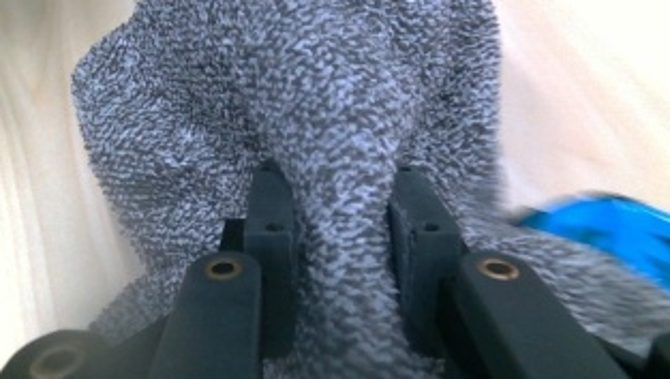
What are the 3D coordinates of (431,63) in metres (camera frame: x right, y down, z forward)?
(0.022, -0.030, 0.111)

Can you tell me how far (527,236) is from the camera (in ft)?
0.329

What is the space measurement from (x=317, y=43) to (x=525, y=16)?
0.138 meters

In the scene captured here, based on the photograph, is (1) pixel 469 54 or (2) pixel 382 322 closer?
(2) pixel 382 322

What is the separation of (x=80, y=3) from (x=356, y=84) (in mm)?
180

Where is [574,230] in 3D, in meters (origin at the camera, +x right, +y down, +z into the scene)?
(0.071, 0.012, 0.146)

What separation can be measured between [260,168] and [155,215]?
0.036 metres

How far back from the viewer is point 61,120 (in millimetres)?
181

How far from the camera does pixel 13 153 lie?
0.580 feet

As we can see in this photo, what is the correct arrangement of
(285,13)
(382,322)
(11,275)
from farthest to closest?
1. (11,275)
2. (285,13)
3. (382,322)

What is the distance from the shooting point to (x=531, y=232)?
0.102 meters

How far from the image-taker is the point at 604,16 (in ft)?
0.647

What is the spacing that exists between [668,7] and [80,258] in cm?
25.1

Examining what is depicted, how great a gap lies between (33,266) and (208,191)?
9.7 cm

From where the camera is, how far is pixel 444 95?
0.391 feet

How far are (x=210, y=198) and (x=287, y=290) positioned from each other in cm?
4.3

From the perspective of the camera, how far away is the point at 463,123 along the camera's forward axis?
119 millimetres

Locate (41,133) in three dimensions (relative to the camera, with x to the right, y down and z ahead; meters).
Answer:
(-0.121, -0.023, 0.179)

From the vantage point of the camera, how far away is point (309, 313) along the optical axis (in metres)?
0.083

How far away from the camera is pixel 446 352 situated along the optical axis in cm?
7.5

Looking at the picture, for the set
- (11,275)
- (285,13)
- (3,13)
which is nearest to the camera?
(285,13)

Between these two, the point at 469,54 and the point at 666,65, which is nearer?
the point at 469,54

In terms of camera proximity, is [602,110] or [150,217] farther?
[602,110]
